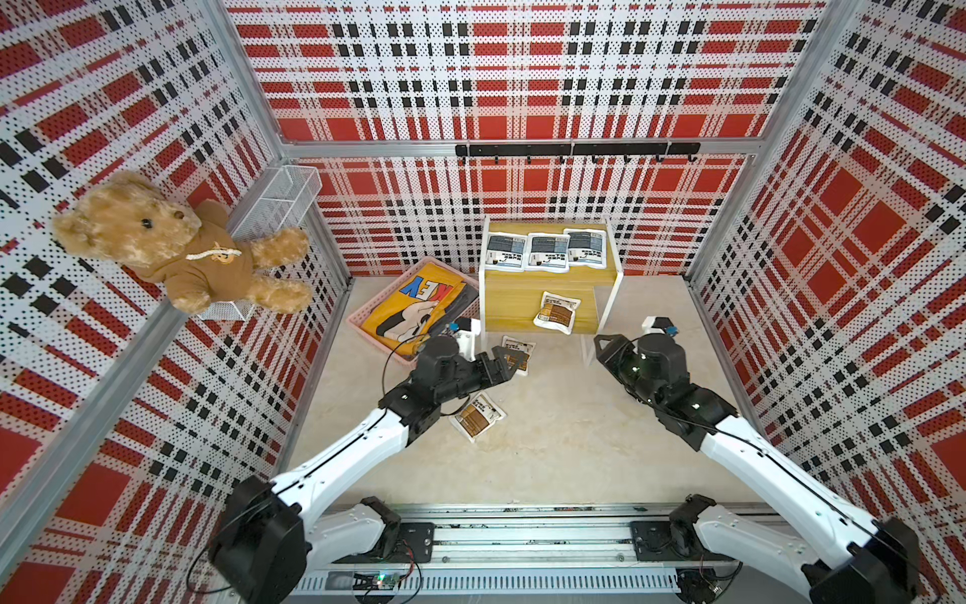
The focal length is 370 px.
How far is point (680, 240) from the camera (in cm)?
118.2
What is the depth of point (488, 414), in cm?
90.5
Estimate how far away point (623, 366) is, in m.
0.672
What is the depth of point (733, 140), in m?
0.905
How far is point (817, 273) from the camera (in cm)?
79.1
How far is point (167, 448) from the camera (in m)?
0.620
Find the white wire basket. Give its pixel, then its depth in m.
(285, 195), 0.900 m
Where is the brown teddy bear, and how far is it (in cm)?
(128, 217), 49.1 cm
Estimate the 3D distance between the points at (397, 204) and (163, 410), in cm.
71.2
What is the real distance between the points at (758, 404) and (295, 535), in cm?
106.8
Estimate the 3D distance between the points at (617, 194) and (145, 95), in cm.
101.2
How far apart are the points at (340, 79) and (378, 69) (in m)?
0.090
